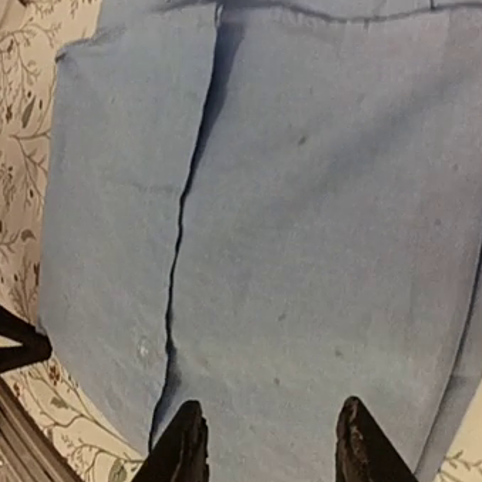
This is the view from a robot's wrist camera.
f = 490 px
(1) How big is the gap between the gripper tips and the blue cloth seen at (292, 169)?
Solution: 10 centimetres
